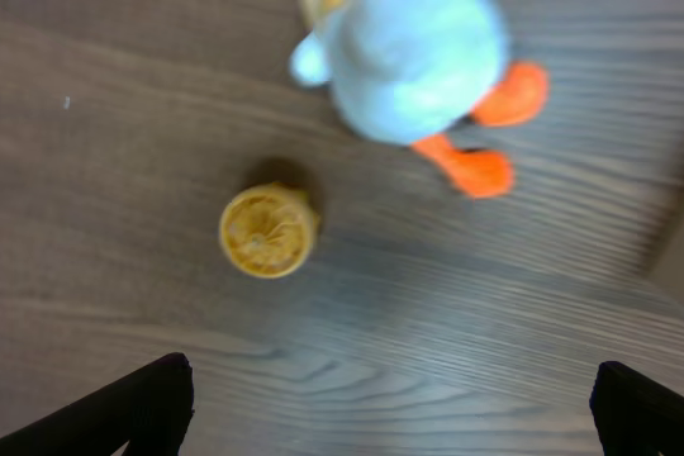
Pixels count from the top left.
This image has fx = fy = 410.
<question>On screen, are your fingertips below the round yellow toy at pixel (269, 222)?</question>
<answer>yes</answer>
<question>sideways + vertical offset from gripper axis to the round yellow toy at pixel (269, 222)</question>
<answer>left: 6.8 cm / down: 2.3 cm</answer>
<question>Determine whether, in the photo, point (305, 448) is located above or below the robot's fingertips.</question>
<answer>below</answer>
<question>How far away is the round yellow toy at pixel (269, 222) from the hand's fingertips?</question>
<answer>15.0 cm</answer>
